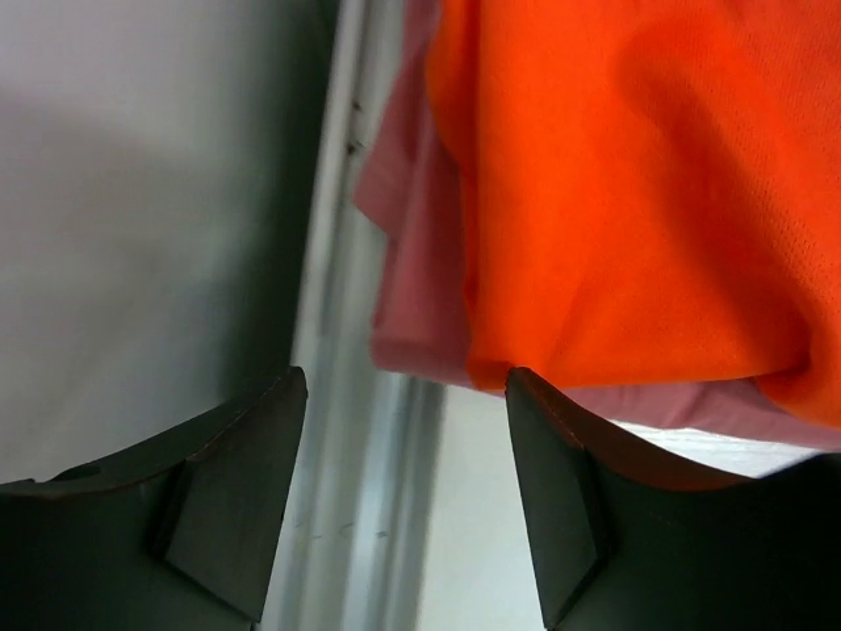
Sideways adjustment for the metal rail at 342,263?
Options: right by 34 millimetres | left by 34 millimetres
left by 34 millimetres

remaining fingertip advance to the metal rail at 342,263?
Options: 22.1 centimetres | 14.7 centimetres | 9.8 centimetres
9.8 centimetres

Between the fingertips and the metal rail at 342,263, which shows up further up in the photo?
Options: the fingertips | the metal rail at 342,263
the metal rail at 342,263

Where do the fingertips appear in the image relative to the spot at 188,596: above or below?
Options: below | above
above

